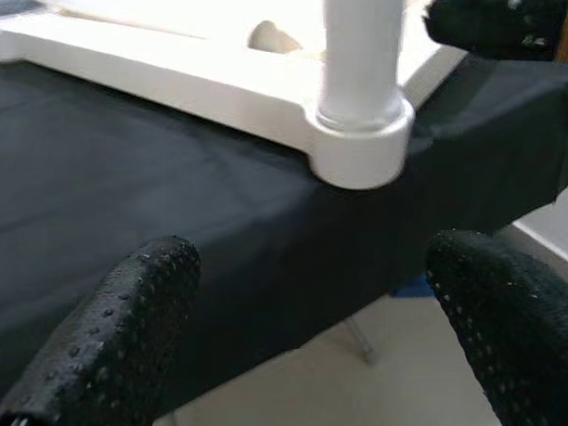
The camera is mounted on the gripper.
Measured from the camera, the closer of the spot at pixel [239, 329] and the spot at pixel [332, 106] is the spot at pixel [332, 106].
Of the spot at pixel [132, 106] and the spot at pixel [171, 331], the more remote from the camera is the spot at pixel [132, 106].
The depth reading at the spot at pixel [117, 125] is 290 millimetres.
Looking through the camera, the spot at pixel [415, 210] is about 229 millimetres away.
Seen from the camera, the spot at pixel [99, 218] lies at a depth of 214 millimetres.
